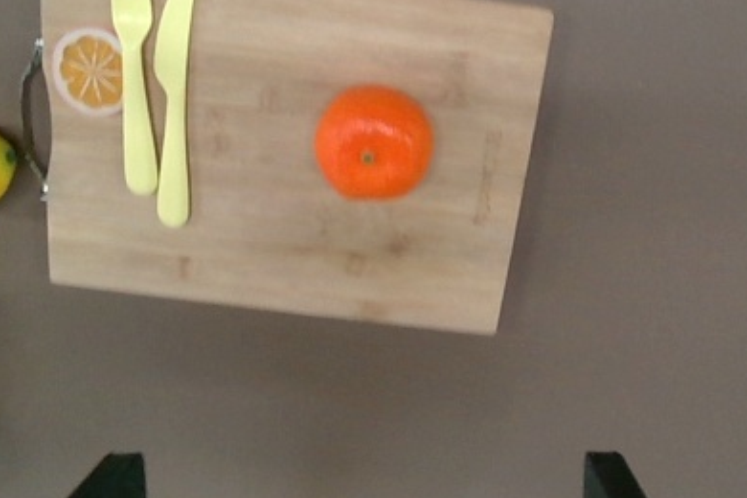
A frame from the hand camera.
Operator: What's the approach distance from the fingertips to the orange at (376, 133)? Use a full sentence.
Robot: Looking down the gripper's axis, the fingertips are behind the orange at (376, 133) by 292 millimetres.
